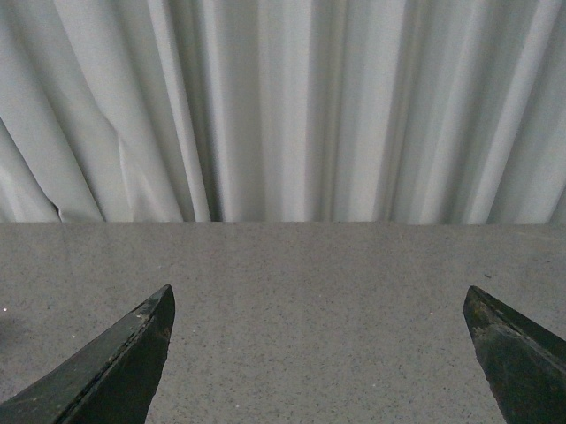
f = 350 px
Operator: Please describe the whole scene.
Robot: A flat, speckled grey-brown surface extends across the lower part of the view, with pale grey fabric hanging in vertical folds behind it. Two dark, ridged gripper fingers reach in from the lower left and lower right. Nothing is held between the fingers, and the surface is almost entirely bare apart from a dark patch at the left edge.
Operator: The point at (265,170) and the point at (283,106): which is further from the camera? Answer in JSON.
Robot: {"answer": "point at (265,170)"}
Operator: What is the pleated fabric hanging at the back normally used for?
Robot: Such fabric is normally used to cover a window or to screen off part of a space.
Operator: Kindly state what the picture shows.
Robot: The picture shows two dark gripper fingers over a mostly empty grey-brown surface in front of pale grey draped fabric.
